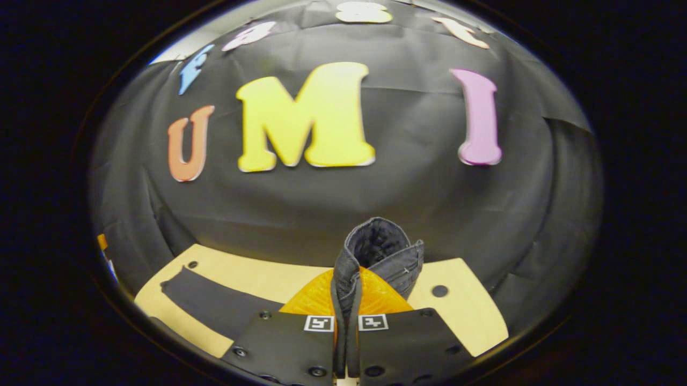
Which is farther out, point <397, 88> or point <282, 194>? point <282, 194>
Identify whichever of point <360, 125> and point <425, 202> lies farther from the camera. point <425, 202>
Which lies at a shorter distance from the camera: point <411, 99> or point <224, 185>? point <411, 99>
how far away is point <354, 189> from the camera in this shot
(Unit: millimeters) about 413 millimeters
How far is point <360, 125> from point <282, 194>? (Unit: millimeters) about 276 millimeters
